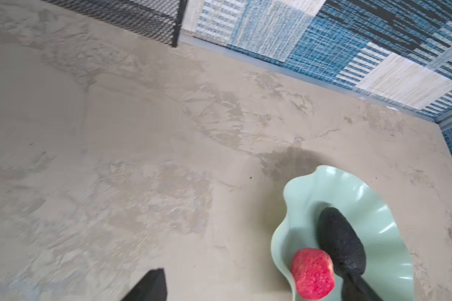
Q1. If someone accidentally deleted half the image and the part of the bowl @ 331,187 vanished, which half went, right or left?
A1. right

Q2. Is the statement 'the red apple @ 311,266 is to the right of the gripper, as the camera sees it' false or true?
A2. true

